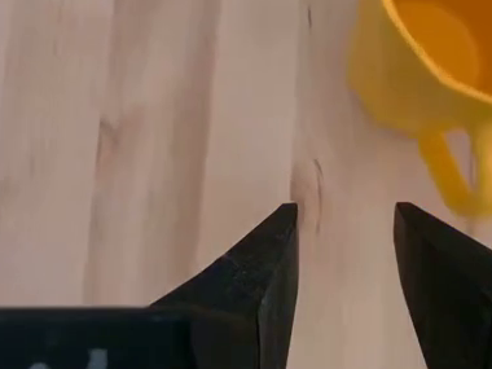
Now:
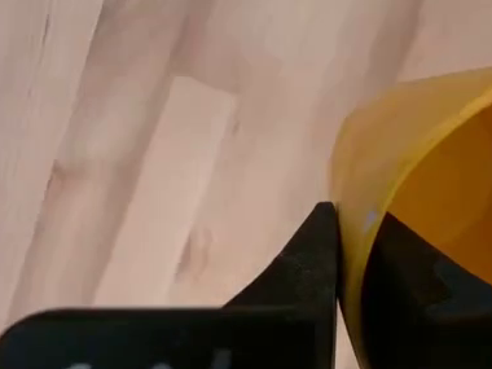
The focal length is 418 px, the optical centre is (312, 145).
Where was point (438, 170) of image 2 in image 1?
out of view
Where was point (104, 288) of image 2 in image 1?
hidden
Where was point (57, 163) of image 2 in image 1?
[105, 121]
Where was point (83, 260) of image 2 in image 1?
[163, 246]
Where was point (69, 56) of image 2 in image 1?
out of view
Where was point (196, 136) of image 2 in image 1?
[265, 42]
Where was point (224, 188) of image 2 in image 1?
[319, 97]
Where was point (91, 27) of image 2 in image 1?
out of view
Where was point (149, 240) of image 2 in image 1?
[243, 193]
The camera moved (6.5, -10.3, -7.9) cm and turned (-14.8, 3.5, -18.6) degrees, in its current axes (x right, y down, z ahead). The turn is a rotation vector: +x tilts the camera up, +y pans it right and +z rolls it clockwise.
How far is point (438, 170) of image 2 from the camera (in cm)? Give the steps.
Match in image 1: out of view, so can't triangulate
Depth ~ 14.9 cm
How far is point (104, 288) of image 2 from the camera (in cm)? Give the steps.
Match in image 1: hidden, so can't triangulate
Depth ~ 27.2 cm
